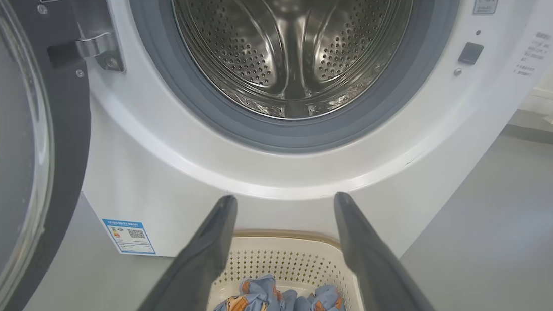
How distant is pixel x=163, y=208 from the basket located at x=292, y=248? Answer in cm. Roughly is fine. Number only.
22
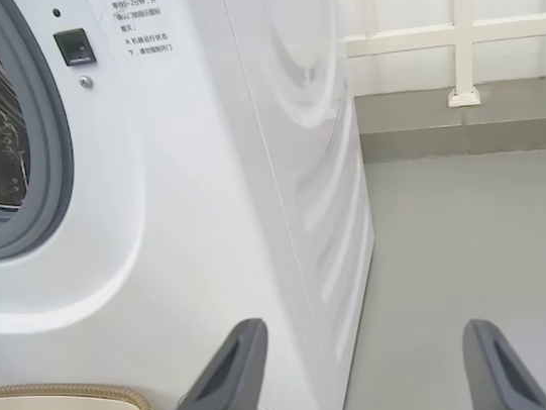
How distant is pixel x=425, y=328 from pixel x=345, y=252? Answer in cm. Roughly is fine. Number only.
16
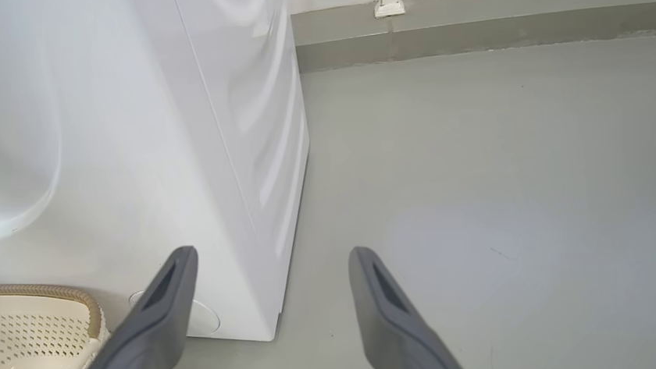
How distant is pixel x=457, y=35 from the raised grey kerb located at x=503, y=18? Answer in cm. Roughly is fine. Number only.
9
